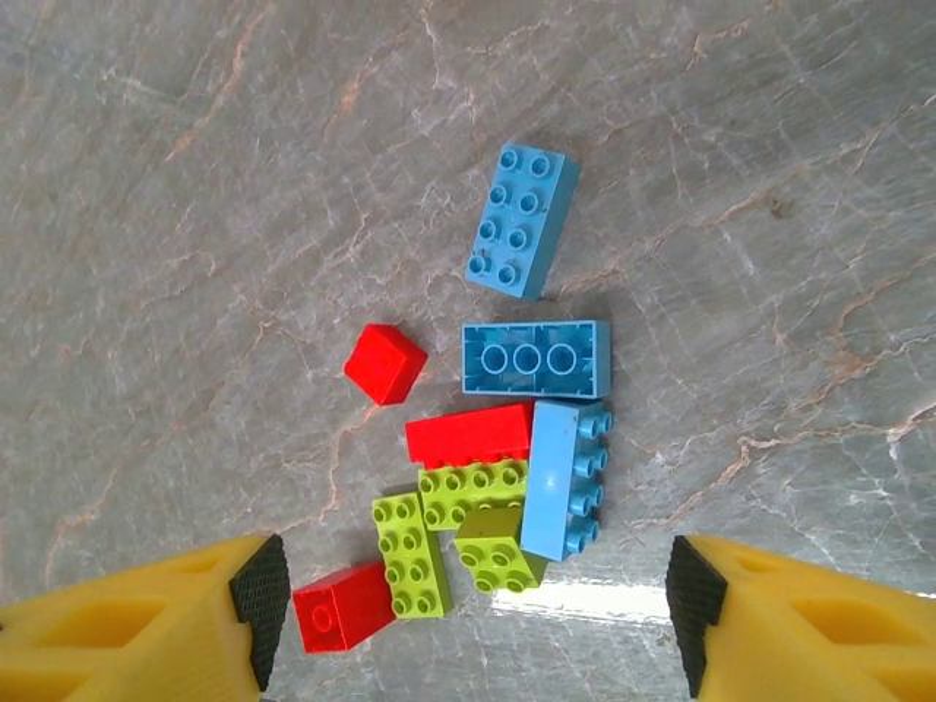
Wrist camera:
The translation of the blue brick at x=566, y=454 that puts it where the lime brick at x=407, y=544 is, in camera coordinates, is 2.8 inches to the left, 2.4 inches down and 2.7 inches forward.
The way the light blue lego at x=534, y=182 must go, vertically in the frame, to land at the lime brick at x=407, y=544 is down.
